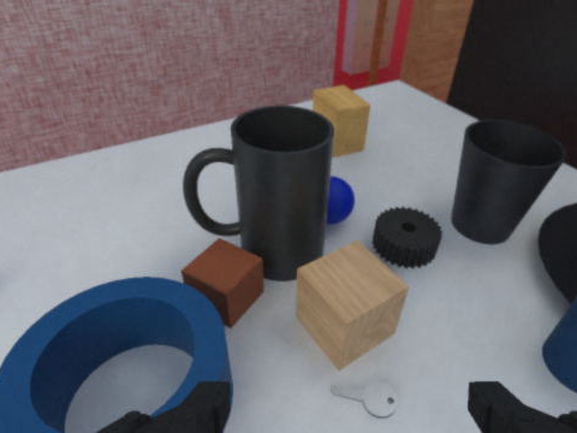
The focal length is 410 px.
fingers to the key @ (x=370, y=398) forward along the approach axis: 0.097 meters
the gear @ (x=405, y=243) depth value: 0.323 meters
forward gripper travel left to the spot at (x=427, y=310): 0.158 meters
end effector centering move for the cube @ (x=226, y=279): 0.070 meters left; 0.006 meters up
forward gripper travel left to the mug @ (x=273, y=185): 0.126 meters
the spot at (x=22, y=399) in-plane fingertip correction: 0.147 meters left; 0.028 meters down
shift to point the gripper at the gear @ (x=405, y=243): 0.058 meters right; 0.018 meters up
